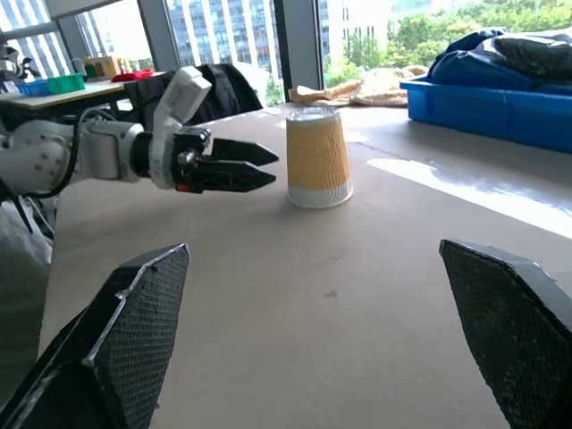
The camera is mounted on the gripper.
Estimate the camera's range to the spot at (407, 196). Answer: 34.3 centimeters
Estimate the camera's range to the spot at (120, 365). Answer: 6.3 centimeters
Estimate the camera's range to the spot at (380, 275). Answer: 24.5 centimeters
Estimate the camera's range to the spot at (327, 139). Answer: 32.0 centimeters
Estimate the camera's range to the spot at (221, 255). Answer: 29.4 centimeters
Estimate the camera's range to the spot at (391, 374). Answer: 17.7 centimeters
